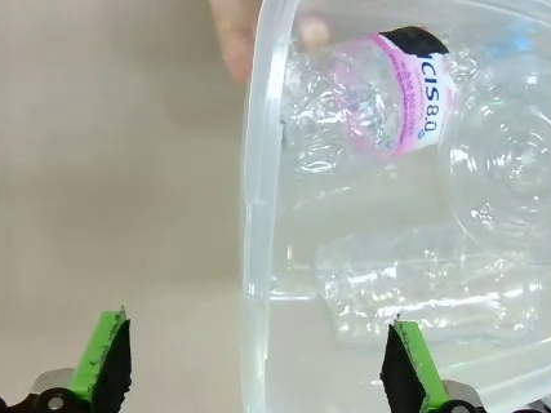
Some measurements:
[request] Roughly how far is the spot at (65,12) from the spot at (232,261) in the actual scene, in millimetres? A rough figure will do.
[reply] ~232 mm
[request] the depth at the spot at (53,109), in millimetres? A rough figure will do.
[reply] ~303 mm
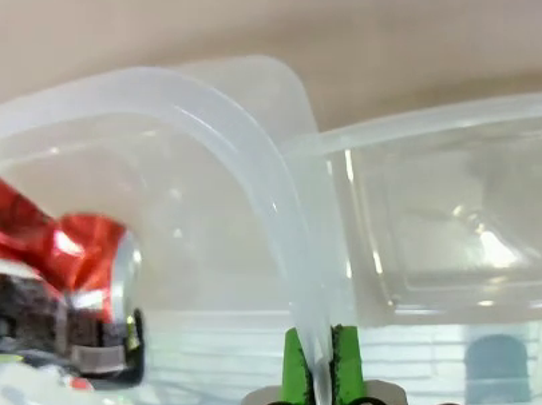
[request] Roughly how far is the spot at (502,320) from the spot at (383,145) in the actual scene, in millimetres? A rough figure will do.
[reply] ~173 mm
[request] the depth at the spot at (75,87), in millimetres? A rough figure will do.
[reply] ~379 mm
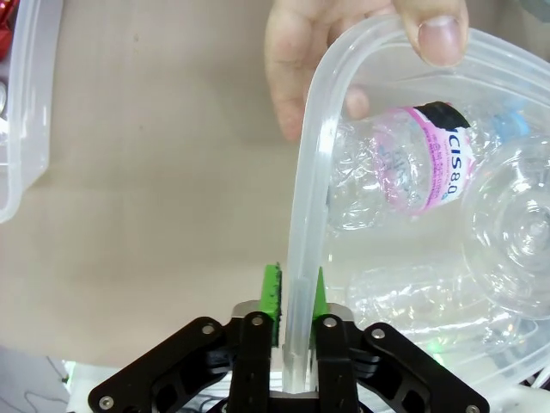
[request] Roughly how far is the spot at (196,143) from the spot at (21,307) in the actual scene, in millimetres? A rough figure will do.
[reply] ~354 mm
[request] the depth at the spot at (198,95), in millimetres? A rough figure will do.
[reply] ~282 mm
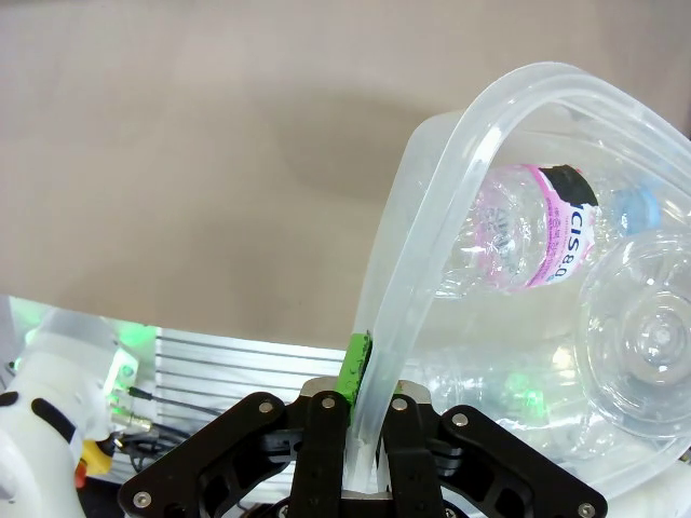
[request] Roughly how far is the spot at (260,254) from the spot at (283,232) in the actual scene, in millimetres? A rough figure will do.
[reply] ~27 mm
[request] the depth at the spot at (465,95), in millimetres? A rough figure will do.
[reply] ~308 mm
